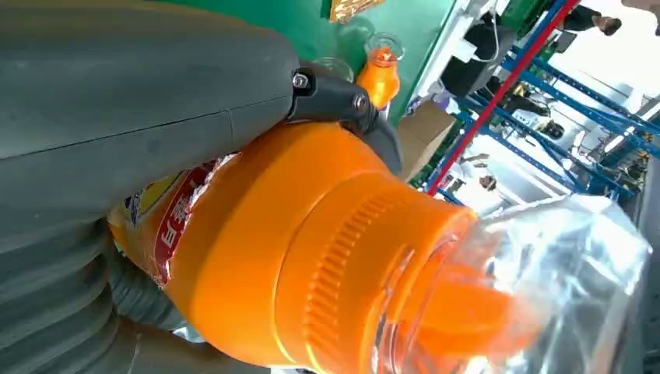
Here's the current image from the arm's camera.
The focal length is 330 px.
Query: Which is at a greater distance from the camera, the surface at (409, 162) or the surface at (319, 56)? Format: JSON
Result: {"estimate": "surface at (409, 162)"}
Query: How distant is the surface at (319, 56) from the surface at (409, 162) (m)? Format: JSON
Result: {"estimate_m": 0.583}
